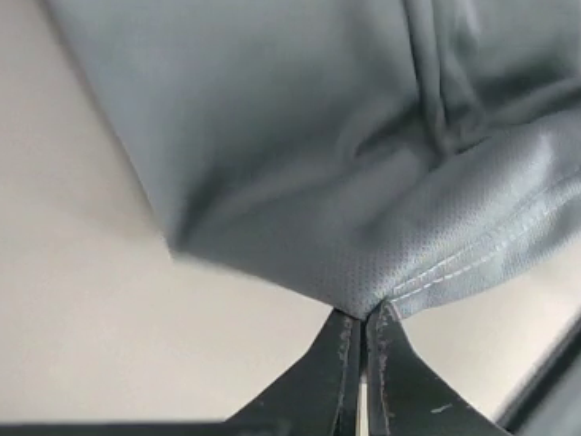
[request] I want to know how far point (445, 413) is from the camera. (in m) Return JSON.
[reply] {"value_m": 0.080}
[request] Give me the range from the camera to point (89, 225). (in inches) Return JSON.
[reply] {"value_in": 8.6}
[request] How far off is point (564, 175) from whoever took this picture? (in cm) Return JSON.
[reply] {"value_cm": 19.3}
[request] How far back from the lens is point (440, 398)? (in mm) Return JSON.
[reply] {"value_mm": 86}
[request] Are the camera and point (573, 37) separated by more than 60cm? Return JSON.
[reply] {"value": false}
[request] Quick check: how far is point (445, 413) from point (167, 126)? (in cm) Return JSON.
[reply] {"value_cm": 16.0}
